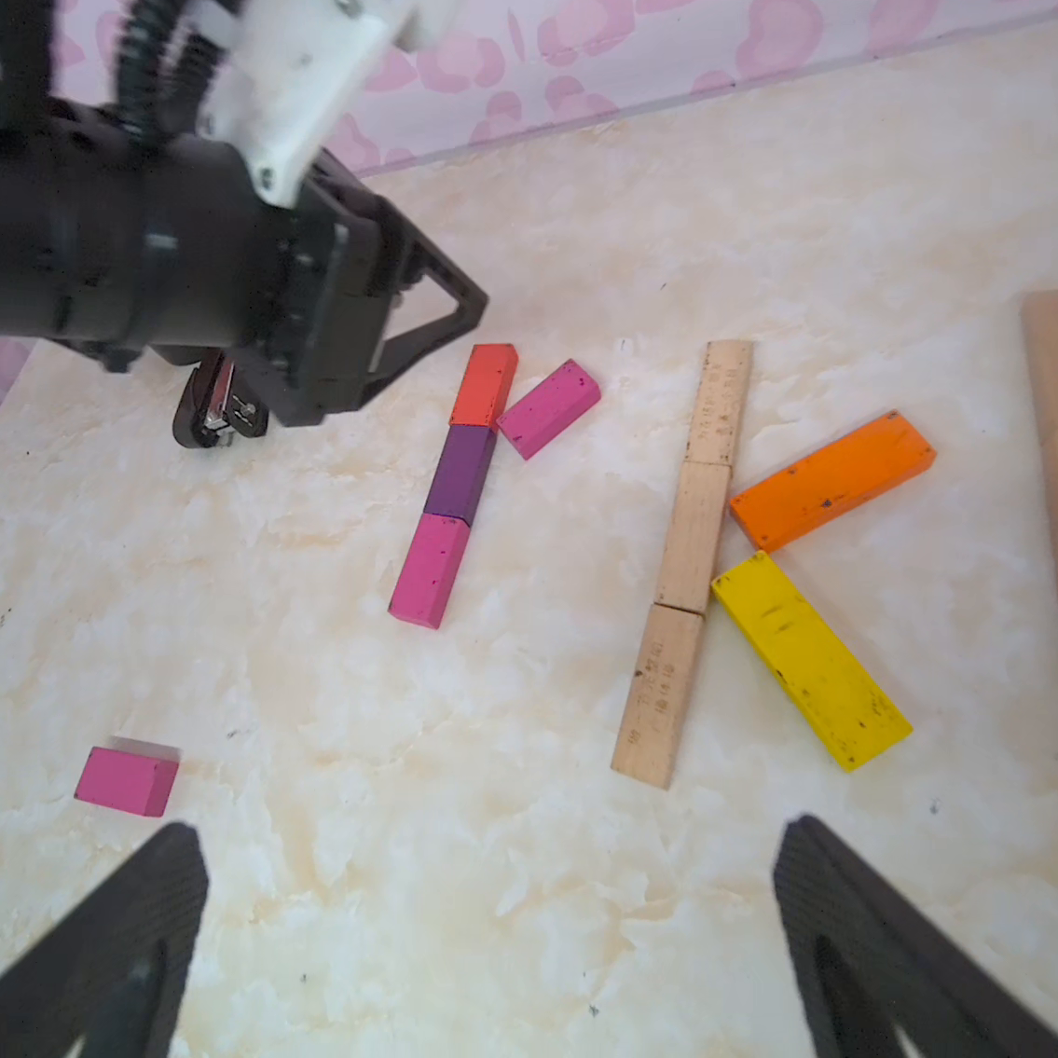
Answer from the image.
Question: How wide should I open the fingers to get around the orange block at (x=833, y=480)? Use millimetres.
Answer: I'd say 31mm.

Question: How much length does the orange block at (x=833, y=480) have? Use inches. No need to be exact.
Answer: Somewhere around 4in.

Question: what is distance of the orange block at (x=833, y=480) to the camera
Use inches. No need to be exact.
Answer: 12in or so.

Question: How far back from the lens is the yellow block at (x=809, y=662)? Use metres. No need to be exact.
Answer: Close to 0.27m.

